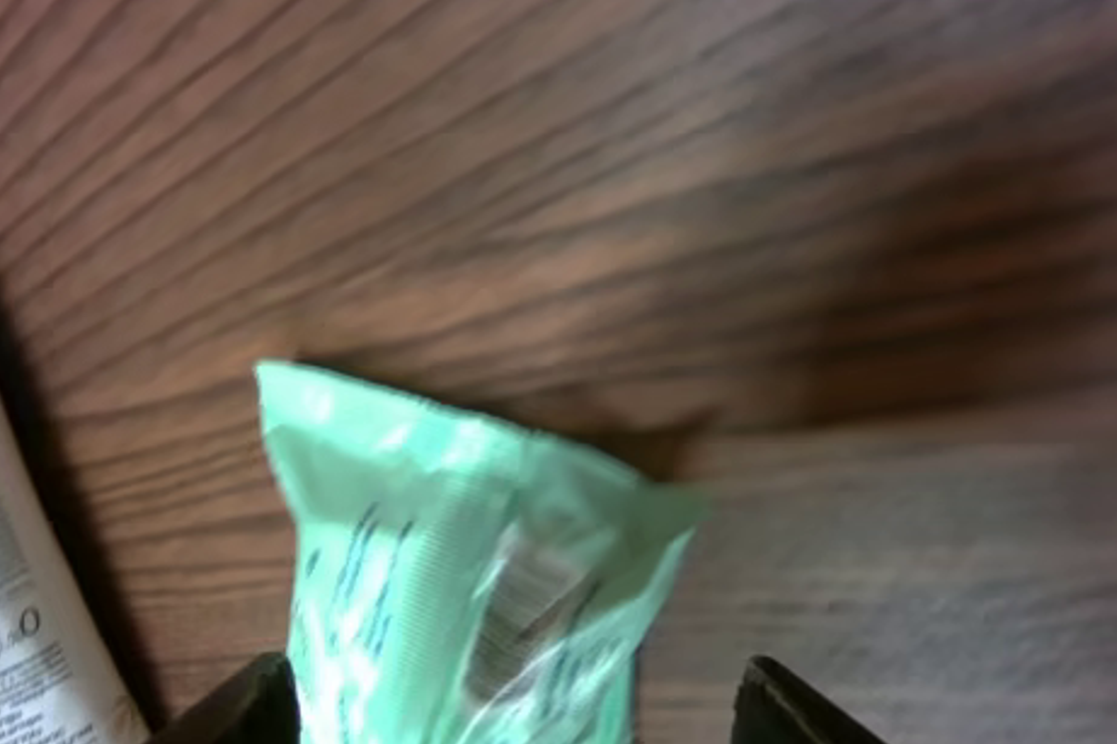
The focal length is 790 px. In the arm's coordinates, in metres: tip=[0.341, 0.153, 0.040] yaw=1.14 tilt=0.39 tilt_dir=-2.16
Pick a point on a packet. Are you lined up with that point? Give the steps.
Packet: pixel (495, 546)
Going straight down, the gripper lands at: (587, 570)
Gap right in the picture: about -0.015 m
Gap up in the picture: about 0.001 m
Picture right, in the arm's axes = (cos(yaw), sin(yaw)) = (cos(1.14), sin(1.14)) = (0.418, 0.909)
Picture up, in the arm's axes = (-sin(yaw), cos(yaw)) = (-0.909, 0.418)
Move = gap right * picture right + gap up * picture up = -0.015 * (0.418, 0.909) + 0.001 * (-0.909, 0.418) = (-0.007, -0.013) m
New position = tip + move = (0.341, 0.153) + (-0.007, -0.013) = (0.334, 0.140) m
Length of the move = sqrt((-0.007)^2 + (-0.013)^2) = 0.015 m
Lined up (within 0.02 m)? 0.015 < 0.02, so yes
